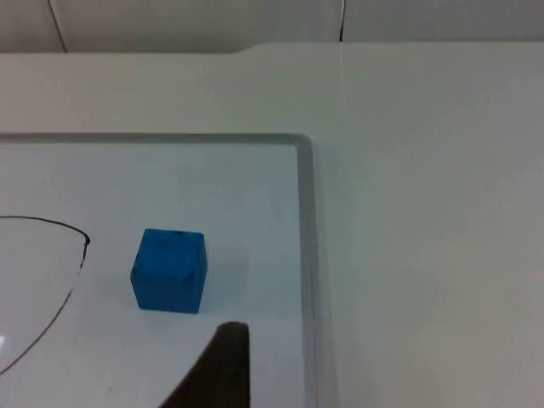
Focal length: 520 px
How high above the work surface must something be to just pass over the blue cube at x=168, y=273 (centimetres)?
5.4cm

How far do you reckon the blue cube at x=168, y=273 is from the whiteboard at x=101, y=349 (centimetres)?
8.4cm

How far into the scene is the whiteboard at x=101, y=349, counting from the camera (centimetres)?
41.9cm

